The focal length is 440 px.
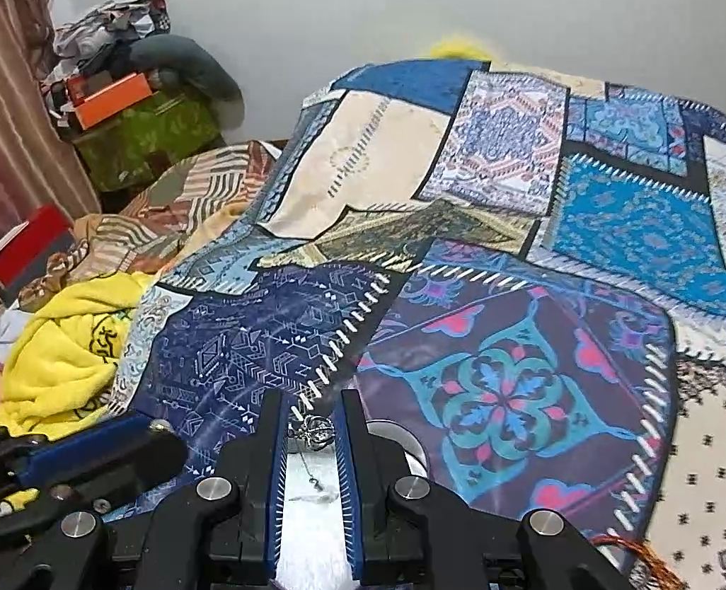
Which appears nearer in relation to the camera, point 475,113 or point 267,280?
point 267,280

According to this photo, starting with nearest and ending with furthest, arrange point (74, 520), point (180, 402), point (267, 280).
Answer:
point (74, 520), point (180, 402), point (267, 280)

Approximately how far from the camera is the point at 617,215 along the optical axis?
45.9cm

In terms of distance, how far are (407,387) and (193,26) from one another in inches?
69.44

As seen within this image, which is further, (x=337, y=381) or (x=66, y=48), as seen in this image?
(x=66, y=48)

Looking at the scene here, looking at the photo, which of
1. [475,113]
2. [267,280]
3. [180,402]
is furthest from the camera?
[475,113]

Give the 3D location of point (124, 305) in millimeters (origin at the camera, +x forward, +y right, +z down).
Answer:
(481, -291, 13)

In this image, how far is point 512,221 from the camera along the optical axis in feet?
1.352

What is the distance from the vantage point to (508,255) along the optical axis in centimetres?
33.0

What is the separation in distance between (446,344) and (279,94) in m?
1.556

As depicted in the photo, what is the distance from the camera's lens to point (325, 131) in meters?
0.601

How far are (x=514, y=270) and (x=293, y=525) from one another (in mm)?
228

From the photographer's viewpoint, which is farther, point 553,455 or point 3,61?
point 3,61

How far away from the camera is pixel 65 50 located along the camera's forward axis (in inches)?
48.37

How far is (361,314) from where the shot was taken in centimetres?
30.1

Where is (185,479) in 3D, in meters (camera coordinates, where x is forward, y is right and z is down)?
(0.236, -0.106, 0.115)

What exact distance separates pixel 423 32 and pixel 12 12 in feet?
5.710

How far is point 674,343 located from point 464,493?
0.563 feet

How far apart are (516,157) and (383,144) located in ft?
0.612

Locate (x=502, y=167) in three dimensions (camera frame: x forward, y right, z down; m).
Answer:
(0.536, 0.186, -0.165)

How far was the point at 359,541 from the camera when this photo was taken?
71mm

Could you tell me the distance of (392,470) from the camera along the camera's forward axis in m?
0.089

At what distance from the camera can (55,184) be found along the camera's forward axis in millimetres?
1453
